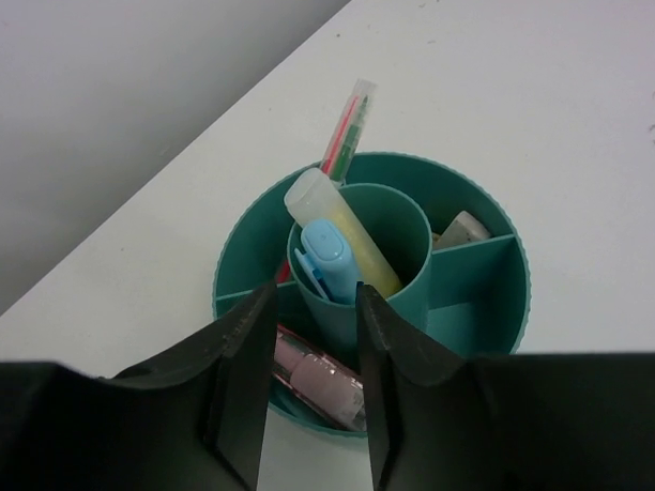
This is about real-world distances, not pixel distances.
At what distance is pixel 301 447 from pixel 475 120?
0.979 ft

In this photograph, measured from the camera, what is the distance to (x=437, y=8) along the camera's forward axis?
0.473 m

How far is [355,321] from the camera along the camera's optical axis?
0.172 meters

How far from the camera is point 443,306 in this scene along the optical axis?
0.251 m

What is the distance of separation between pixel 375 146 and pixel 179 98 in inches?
10.45

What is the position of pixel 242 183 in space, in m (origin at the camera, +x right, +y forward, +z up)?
(-0.075, 0.373, 0.055)

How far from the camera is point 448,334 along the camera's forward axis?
245 mm

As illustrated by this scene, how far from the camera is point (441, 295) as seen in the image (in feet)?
0.781

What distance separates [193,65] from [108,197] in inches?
7.17

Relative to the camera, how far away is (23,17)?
35.2cm

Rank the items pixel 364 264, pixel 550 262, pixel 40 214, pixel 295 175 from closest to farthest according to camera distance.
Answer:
pixel 364 264 < pixel 295 175 < pixel 550 262 < pixel 40 214

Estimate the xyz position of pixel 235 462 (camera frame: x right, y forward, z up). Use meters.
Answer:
(-0.020, 0.093, -0.048)

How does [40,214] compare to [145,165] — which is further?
[145,165]

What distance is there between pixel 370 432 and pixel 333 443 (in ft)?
0.493

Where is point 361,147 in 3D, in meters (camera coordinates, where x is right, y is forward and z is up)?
(0.030, 0.373, 0.088)

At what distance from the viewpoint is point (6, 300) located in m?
0.440

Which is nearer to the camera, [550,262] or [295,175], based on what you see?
[295,175]

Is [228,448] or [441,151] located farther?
[441,151]

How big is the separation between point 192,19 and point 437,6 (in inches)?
10.94

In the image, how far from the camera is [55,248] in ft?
1.502

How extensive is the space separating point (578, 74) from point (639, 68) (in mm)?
51

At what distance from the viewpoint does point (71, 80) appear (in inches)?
15.76

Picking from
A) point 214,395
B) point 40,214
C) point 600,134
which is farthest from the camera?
point 40,214
